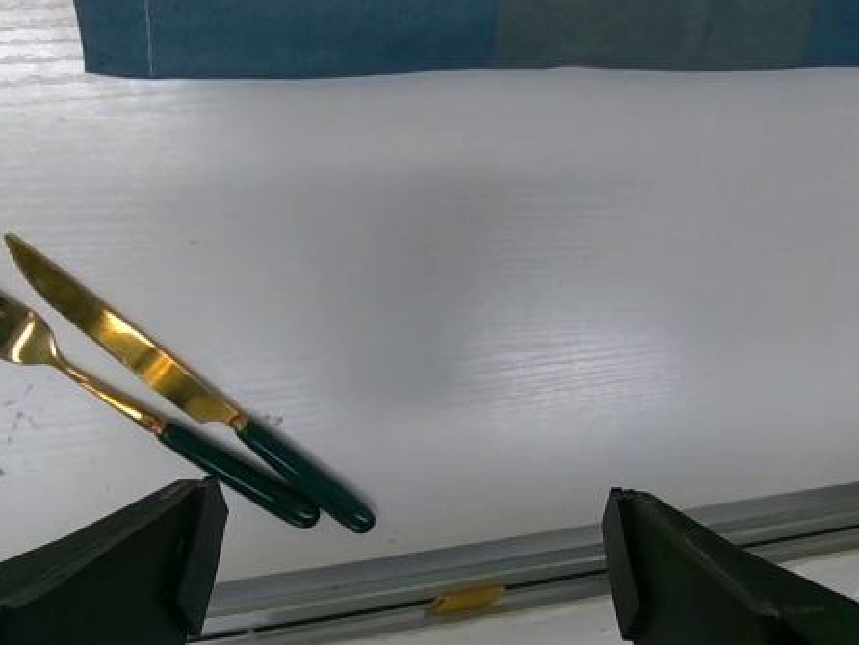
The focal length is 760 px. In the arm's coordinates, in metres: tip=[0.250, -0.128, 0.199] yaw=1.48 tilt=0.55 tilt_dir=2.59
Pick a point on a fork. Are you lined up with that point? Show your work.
Fork: at (4, 328)
Going straight down, the gripper lands at: (309, 289)
Offset right in the image ~ -0.119 m
Offset up in the image ~ -0.008 m
Image right, in the arm's axes = (cos(yaw), sin(yaw)) = (cos(1.48), sin(1.48)) = (0.091, 0.996)
Image up, in the arm's axes = (-sin(yaw), cos(yaw)) = (-0.996, 0.091)
Move = offset right * image right + offset up * image up = -0.119 * (0.091, 0.996) + (-0.008) * (-0.996, 0.091) = (-0.003, -0.119) m
New position = tip + move = (0.250, -0.128) + (-0.003, -0.119) = (0.247, -0.247) m
Distance to move = sqrt((-0.003)**2 + (-0.119)**2) = 0.119 m
Lined up (within 0.02 m)? 0.119 >= 0.02, so no
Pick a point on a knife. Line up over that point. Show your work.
Knife: at (103, 324)
Going straight down, the gripper lands at: (309, 289)
Offset right in the image ~ -0.083 m
Offset up in the image ~ -0.009 m
Image right, in the arm's axes = (cos(yaw), sin(yaw)) = (cos(1.48), sin(1.48)) = (0.091, 0.996)
Image up, in the arm's axes = (-sin(yaw), cos(yaw)) = (-0.996, 0.091)
Move = offset right * image right + offset up * image up = -0.083 * (0.091, 0.996) + (-0.009) * (-0.996, 0.091) = (0.001, -0.083) m
New position = tip + move = (0.250, -0.128) + (0.001, -0.083) = (0.251, -0.211) m
Distance to move = sqrt(0.001**2 + (-0.083)**2) = 0.083 m
Lined up already (within 0.02 m)? 0.083 >= 0.02, so no
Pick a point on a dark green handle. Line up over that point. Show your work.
Dark green handle: at (260, 488)
Going straight down, the gripper lands at: (309, 289)
Offset right in the image ~ -0.027 m
Offset up in the image ~ -0.088 m
Image right, in the arm's axes = (cos(yaw), sin(yaw)) = (cos(1.48), sin(1.48)) = (0.091, 0.996)
Image up, in the arm's axes = (-sin(yaw), cos(yaw)) = (-0.996, 0.091)
Move = offset right * image right + offset up * image up = -0.027 * (0.091, 0.996) + (-0.088) * (-0.996, 0.091) = (0.085, -0.035) m
New position = tip + move = (0.250, -0.128) + (0.085, -0.035) = (0.335, -0.163) m
Distance to move = sqrt(0.085**2 + (-0.035)**2) = 0.092 m
Lined up already (within 0.02 m)? 0.092 >= 0.02, so no
